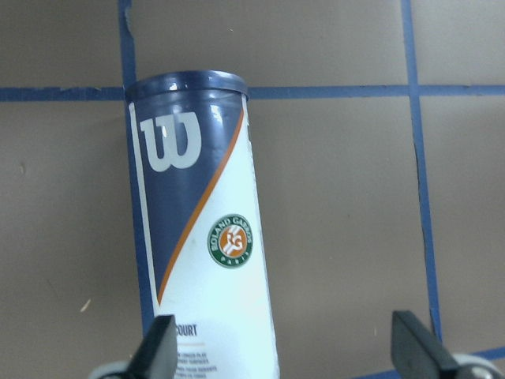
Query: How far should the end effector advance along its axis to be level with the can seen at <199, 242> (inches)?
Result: 1.8in
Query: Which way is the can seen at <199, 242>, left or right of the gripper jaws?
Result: left
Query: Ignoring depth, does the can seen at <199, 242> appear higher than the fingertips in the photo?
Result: yes
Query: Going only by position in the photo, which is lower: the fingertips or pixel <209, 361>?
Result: pixel <209, 361>
